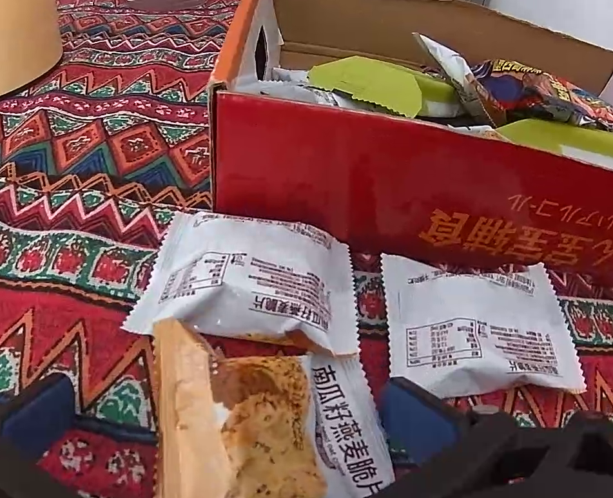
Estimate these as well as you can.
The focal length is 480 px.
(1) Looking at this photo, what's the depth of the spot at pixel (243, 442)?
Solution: 115 mm
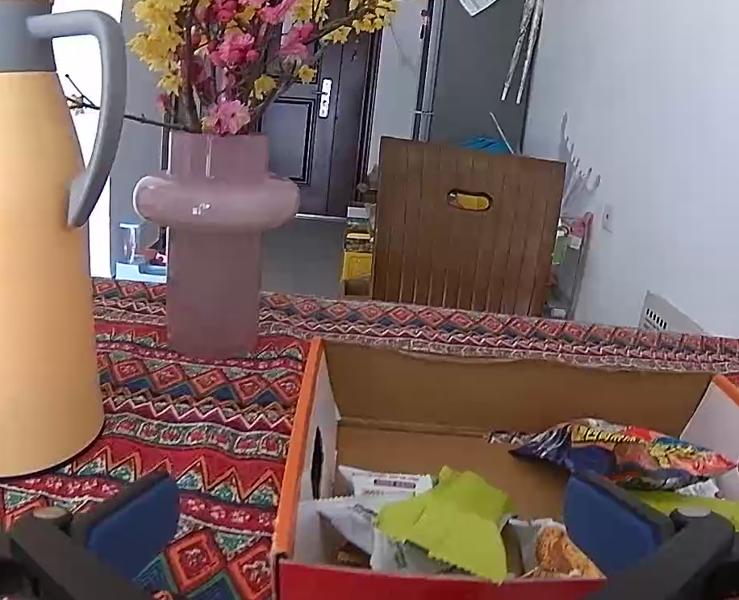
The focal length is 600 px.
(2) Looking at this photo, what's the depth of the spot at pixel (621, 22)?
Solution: 1828 mm
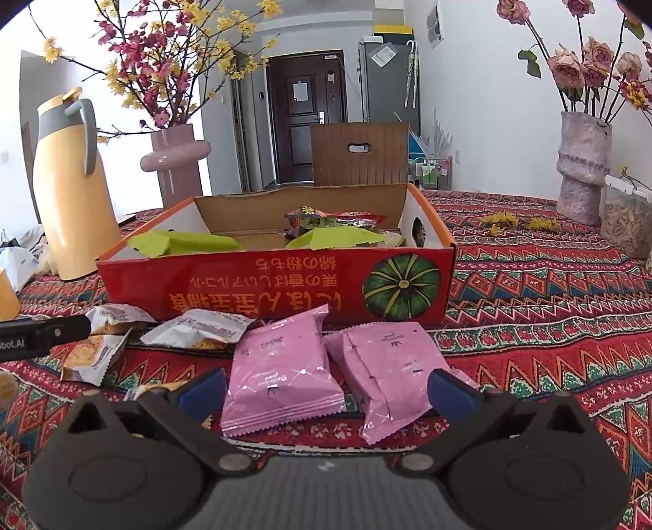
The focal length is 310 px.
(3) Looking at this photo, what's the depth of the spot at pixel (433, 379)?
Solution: 117 mm
